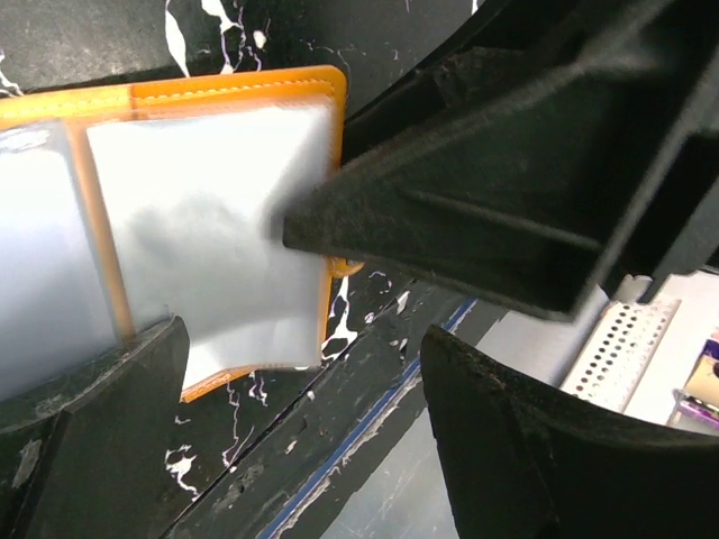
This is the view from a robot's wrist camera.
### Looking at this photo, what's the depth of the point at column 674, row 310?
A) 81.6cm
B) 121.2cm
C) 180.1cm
A) 81.6cm

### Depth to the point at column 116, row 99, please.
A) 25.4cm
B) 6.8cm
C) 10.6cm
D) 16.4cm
C) 10.6cm

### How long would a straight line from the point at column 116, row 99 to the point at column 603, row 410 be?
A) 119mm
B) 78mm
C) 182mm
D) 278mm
A) 119mm

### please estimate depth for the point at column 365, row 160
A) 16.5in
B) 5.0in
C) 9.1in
B) 5.0in

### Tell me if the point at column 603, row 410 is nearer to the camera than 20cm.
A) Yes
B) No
A) Yes

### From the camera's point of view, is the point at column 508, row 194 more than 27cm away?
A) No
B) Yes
A) No

